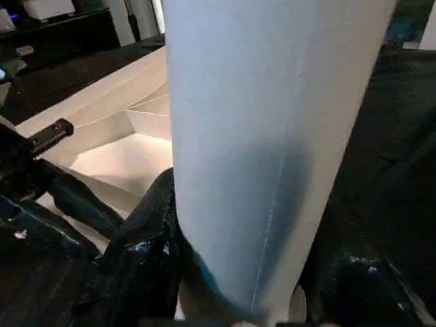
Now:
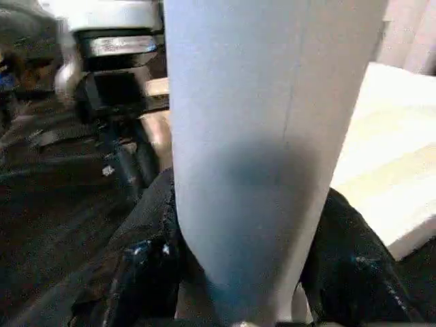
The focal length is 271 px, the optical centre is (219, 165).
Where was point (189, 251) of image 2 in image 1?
on the gripper
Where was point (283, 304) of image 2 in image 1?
moved
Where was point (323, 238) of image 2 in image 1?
on the gripper
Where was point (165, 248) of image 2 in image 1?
on the gripper
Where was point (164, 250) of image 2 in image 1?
on the gripper
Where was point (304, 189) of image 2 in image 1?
on the gripper
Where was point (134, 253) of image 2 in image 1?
on the gripper
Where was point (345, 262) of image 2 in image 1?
on the gripper
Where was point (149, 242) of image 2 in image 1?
on the gripper
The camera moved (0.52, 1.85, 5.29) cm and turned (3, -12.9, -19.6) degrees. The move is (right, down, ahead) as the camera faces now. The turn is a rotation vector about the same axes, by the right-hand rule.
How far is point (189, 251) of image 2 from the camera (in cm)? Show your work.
In image 1: it moves with the camera, so can't triangulate
Estimated depth: about 7.6 cm
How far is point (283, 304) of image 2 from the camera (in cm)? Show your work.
In image 1: it moved, so can't triangulate
Estimated depth: about 8.4 cm
